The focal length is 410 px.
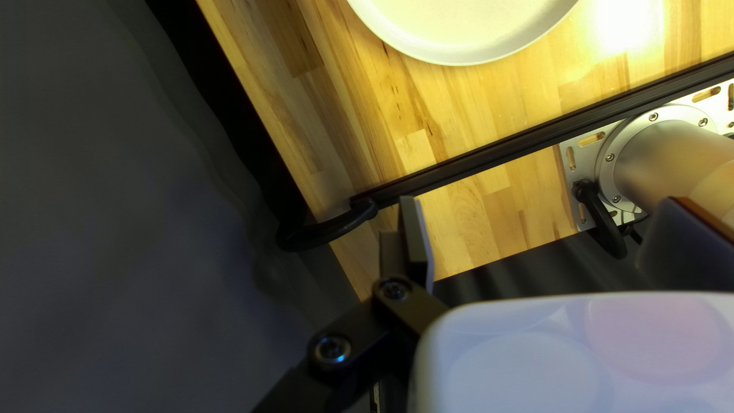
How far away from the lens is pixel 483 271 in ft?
1.711

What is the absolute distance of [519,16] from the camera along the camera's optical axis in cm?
38.0

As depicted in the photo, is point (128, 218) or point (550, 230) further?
point (550, 230)

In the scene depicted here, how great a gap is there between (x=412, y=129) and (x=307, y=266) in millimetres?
218

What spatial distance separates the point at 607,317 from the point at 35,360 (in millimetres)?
316

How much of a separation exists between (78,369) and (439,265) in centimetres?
37.6

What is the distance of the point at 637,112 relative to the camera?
421 millimetres

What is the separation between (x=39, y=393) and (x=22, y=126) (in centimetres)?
18.6

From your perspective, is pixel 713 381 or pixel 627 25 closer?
pixel 713 381

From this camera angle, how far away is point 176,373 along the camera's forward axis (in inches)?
13.23

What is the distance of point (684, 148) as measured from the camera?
36.3cm

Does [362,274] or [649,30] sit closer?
[649,30]

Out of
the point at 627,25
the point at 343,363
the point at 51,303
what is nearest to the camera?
the point at 343,363

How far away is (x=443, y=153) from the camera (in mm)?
447

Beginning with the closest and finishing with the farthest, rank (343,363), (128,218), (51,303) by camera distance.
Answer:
(343,363), (51,303), (128,218)

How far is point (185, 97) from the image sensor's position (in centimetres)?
43.3

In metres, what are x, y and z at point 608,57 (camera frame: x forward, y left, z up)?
(0.404, -0.240, 0.157)

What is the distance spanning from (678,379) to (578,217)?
47.1 cm

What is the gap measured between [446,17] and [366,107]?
11.2cm

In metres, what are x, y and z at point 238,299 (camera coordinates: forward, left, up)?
(0.430, 0.134, -0.088)

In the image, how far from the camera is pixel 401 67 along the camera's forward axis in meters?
0.403

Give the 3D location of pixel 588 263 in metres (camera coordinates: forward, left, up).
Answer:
(0.514, -0.280, -0.059)

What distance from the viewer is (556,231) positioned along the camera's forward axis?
49.8cm
